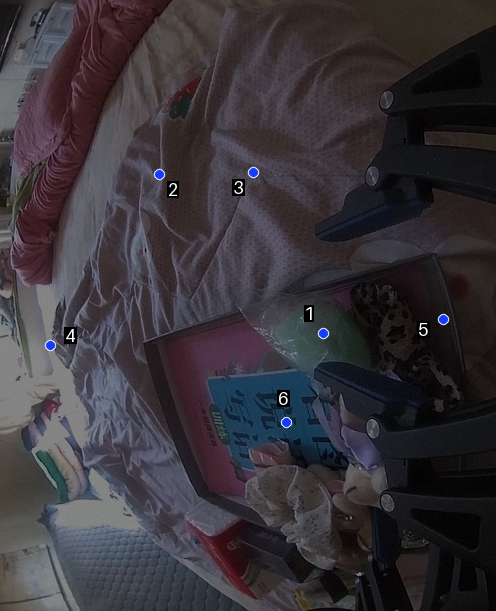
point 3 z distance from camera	19.4 cm.
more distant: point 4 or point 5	Point 4.
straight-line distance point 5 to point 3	17.0 cm.
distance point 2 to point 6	28.2 cm.
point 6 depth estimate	21.6 cm.
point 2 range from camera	26.1 cm.
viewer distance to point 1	13.3 cm.
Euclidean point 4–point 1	170.6 cm.
